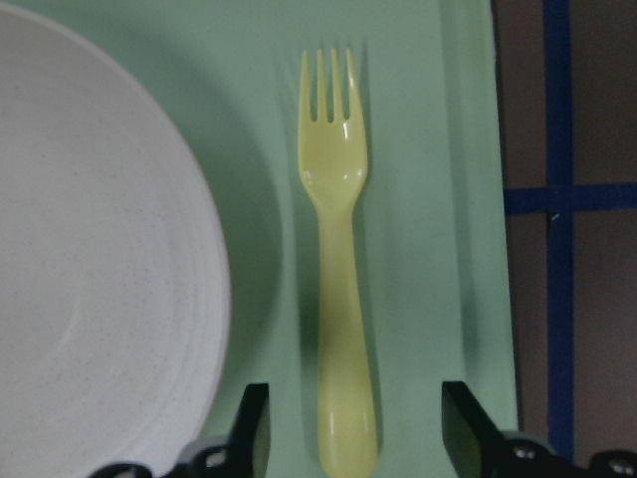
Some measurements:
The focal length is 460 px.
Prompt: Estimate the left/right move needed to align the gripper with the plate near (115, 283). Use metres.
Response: Left by 0.091 metres.

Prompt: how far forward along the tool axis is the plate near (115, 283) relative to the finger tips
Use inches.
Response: 0.8 inches.

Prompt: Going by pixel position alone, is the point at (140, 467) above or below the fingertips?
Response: Below.

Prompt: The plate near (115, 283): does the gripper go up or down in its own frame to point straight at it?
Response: Up.

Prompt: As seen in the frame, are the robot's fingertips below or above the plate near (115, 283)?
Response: Below.

